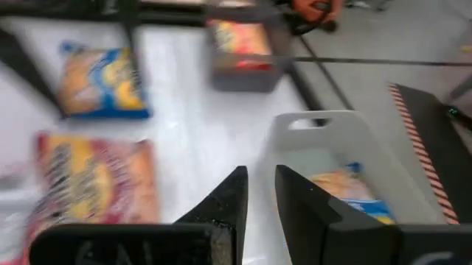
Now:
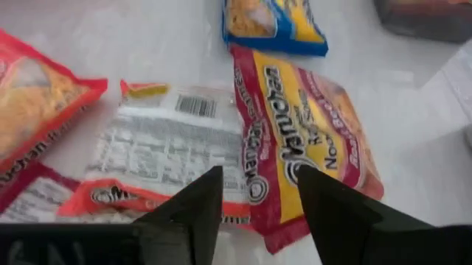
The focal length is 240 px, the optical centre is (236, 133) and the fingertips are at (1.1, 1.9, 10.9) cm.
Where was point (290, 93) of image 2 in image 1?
[76, 162]
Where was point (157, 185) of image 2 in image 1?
out of view
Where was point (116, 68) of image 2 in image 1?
out of view
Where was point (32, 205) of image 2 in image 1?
out of view
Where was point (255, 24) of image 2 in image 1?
[80, 103]
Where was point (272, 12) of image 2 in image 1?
[98, 91]
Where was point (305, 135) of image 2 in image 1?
[78, 195]
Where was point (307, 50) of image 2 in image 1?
[134, 114]
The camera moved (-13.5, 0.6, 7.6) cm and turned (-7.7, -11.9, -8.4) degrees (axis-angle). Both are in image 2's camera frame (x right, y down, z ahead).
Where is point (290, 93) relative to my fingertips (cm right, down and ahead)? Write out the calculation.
Match in image 1: (76, 162)
Lens distortion: small
Without the rotation = (76, 162) rotated by (7.7, 11.9, 8.4) degrees = (140, 111)
Parallax in x = 140 - 290 = -150 px
Pixels from centre = 140 - 236 = -96 px
Depth = (focal length * move right - pixels from centre * move ahead) / parallax = (240 * (-13.5) - (-96) * 7.6) / (-150) = (-3240 - (-729.6)) / (-150) = -2510.4 / (-150) = 16.7 cm
Right of the camera = (x - centre x) * depth / focal length = (290 - 236) * 16.7 / 240 = 3.8 cm
Down from the camera = (y - centre y) * depth / focal length = (93 - 133) * 16.7 / 240 = -2.8 cm
Offset = (right, down, depth) - fingertips = (3.8, -2.8, 16.7) - (1.1, 1.9, 10.9) = (2.7, -4.7, 5.8) cm
Between the fingers? no
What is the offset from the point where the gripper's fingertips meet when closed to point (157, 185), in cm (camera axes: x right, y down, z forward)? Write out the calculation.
Match in image 1: out of view, so can't triangulate
Estimated depth ~ 14.8 cm
Right of the camera = (x - centre x) * depth / focal length = (157 - 236) * 14.8 / 240 = -4.9 cm
Down from the camera = (y - centre y) * depth / focal length = (185 - 133) * 14.8 / 240 = 3.2 cm
Offset = (right, down, depth) - fingertips = (-4.9, 3.2, 14.8) - (1.1, 1.9, 10.9) = (-6.0, 1.3, 3.9) cm
Between the fingers? no
